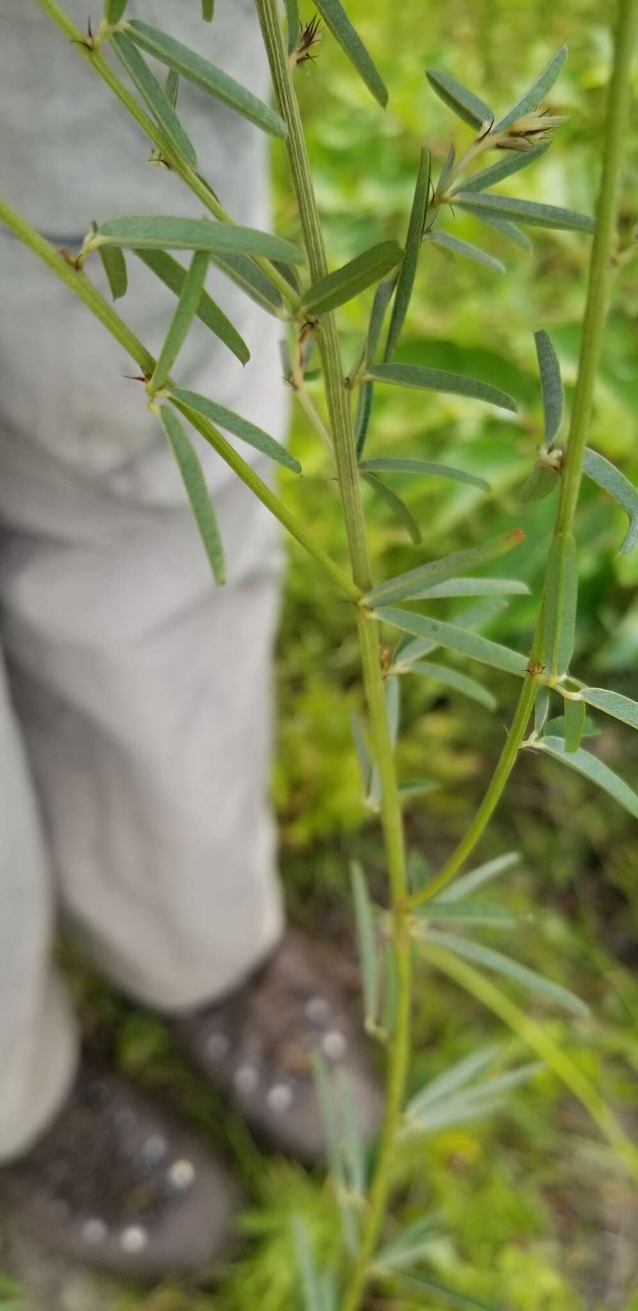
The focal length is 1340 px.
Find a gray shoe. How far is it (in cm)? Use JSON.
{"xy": [286, 1045], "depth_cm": 73.1}
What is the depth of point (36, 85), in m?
0.373
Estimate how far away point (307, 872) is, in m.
0.803
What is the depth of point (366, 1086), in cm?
71.3
